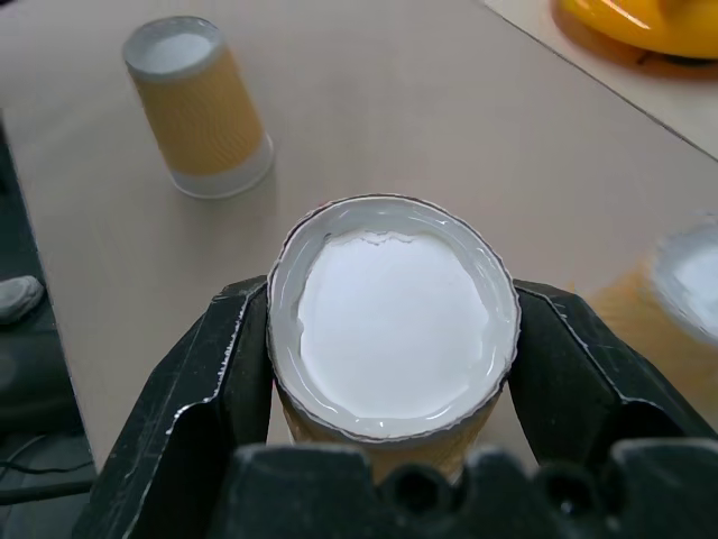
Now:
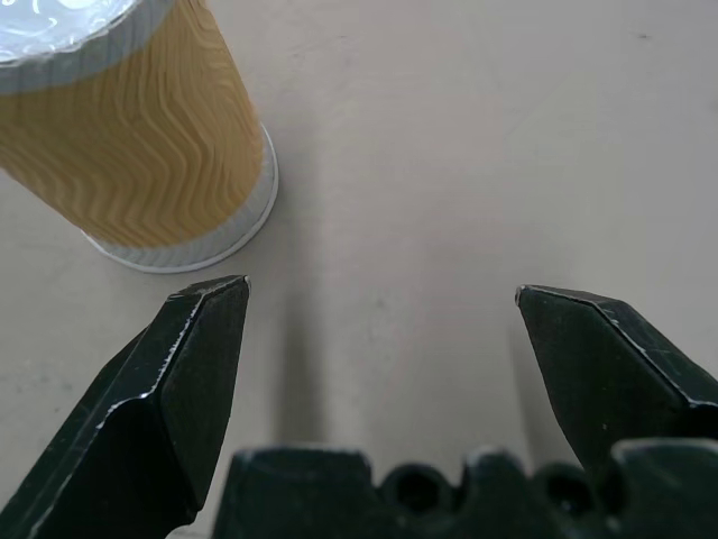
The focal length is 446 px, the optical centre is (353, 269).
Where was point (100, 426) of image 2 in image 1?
on the gripper
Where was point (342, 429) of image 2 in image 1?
out of view
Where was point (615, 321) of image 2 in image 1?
on the gripper
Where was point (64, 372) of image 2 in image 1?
out of view
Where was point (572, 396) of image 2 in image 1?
on the gripper
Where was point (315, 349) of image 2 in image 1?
out of view
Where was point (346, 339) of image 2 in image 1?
out of view
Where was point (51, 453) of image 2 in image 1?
on the gripper
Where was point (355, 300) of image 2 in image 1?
out of view
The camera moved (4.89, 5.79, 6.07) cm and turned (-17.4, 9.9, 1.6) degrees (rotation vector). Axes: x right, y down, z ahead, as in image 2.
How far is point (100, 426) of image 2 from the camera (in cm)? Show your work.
Match in image 1: it moves with the camera, so can't triangulate
Estimated depth ≈ 5.4 cm
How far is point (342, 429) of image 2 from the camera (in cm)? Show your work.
Match in image 1: out of view, so can't triangulate
Estimated depth ≈ 13.0 cm
